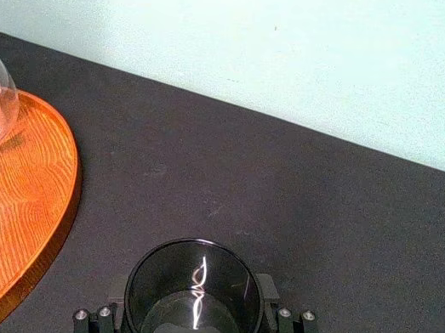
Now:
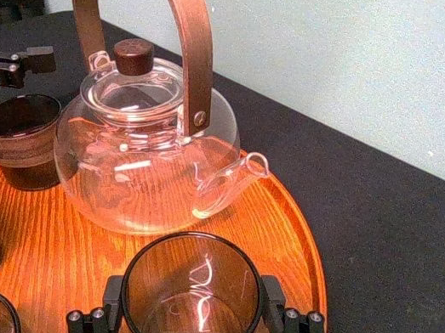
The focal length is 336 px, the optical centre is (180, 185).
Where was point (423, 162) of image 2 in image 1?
[178, 81]
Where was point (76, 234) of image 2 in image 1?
out of view
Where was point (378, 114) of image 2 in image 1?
[141, 50]
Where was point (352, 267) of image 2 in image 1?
[112, 158]
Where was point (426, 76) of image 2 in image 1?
[155, 14]
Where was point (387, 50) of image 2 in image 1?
out of view
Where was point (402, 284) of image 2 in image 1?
[144, 160]
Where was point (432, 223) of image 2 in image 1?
[174, 120]
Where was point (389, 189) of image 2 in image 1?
[150, 104]
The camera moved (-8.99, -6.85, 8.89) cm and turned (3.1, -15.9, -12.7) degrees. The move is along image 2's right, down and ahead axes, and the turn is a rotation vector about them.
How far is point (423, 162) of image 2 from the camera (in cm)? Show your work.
In image 1: (178, 81)
Lens distortion: small
Without the rotation = (178, 81) rotated by (-3.1, 15.9, 12.7) degrees = (294, 109)
Parallax in x = 294 − 423 = -129 px
Pixels from centre = 294 − 180 = 114 px
Depth = (focal length × move right − pixels from centre × move ahead) / parallax = (336 × (-8.99) − 114 × 8.89) / (-129) = (-3020.64 − 1013.46) / (-129) = -4034.1 / (-129) = 31.3 cm
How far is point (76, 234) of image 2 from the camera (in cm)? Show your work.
In image 1: out of view, so can't triangulate
Estimated depth ≈ 25.6 cm
